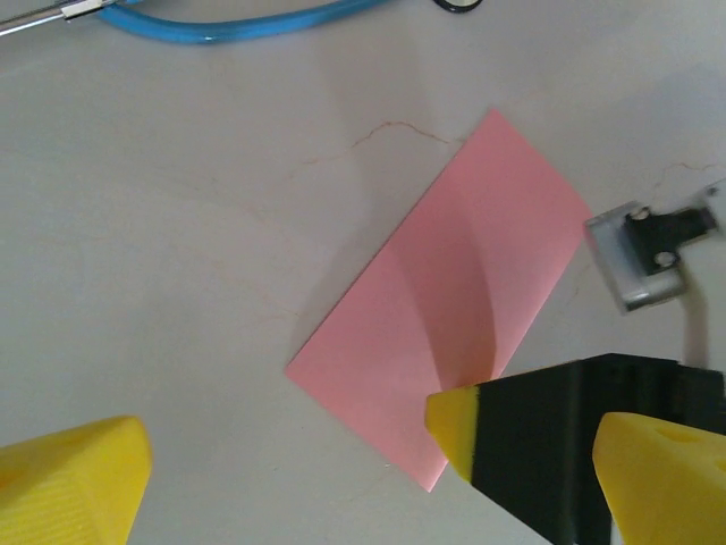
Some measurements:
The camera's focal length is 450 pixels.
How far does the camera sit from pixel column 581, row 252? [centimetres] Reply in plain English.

The camera depth at pixel column 581, row 252 is 28.5 centimetres.

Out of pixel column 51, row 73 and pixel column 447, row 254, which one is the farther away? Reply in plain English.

Checking pixel column 51, row 73 against pixel column 447, row 254, the farther from the camera turns out to be pixel column 447, row 254.

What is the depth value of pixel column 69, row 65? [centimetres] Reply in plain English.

Along the camera's viewing axis, pixel column 69, row 65 is 17.9 centimetres out.

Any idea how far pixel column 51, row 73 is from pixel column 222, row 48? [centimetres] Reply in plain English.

Measured point to point, pixel column 51, row 73 and pixel column 222, row 48 are 7.0 centimetres apart.

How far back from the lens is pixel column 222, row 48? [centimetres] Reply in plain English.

Looking through the camera, pixel column 222, row 48 is about 20.4 centimetres away.

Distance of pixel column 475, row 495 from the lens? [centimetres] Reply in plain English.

The camera depth at pixel column 475, row 495 is 23.6 centimetres.

